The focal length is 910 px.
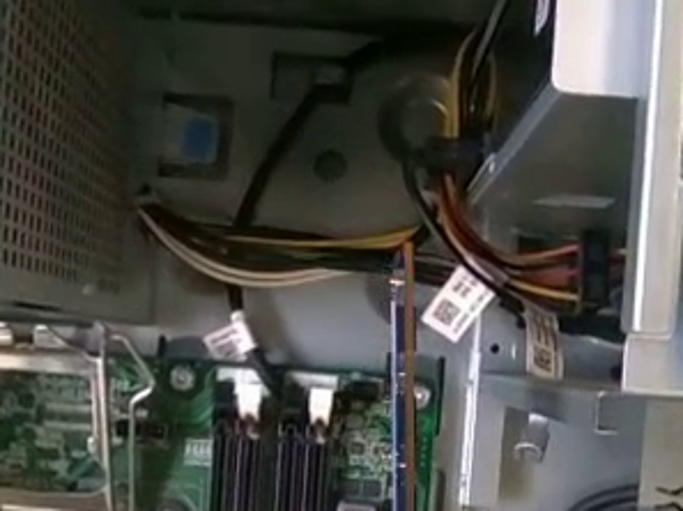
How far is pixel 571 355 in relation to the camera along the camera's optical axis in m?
0.266

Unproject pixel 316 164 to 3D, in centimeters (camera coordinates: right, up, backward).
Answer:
(-0.8, 2.8, -29.6)

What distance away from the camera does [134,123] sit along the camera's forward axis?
26.0 centimetres

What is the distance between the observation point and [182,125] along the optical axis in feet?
0.974

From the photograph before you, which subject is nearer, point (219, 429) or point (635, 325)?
point (635, 325)

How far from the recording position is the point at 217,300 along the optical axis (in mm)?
291

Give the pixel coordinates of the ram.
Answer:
(403, 456)

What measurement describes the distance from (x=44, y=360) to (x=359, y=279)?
0.326 feet

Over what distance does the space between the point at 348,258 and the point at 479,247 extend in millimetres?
48

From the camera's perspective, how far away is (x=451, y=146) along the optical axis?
0.222m

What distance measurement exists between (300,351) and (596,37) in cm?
16.9

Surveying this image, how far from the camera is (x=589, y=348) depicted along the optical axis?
26.9 centimetres

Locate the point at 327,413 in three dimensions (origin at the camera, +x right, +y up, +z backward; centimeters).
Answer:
(-0.4, -4.6, -26.3)

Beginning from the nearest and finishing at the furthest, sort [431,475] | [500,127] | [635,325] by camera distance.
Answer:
1. [635,325]
2. [500,127]
3. [431,475]

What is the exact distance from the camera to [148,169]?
28.2 centimetres

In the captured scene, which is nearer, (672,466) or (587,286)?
(672,466)

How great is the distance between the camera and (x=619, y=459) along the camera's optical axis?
28.8cm
